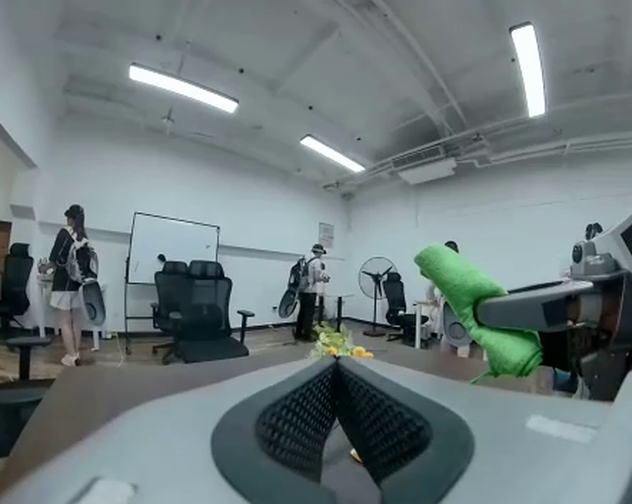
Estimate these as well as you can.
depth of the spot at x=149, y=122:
2.425 m
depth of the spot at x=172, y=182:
2.855 m
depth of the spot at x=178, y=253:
2.647 m
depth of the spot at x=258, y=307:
3.658 m
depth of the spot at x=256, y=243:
3.681 m
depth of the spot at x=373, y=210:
4.539 m
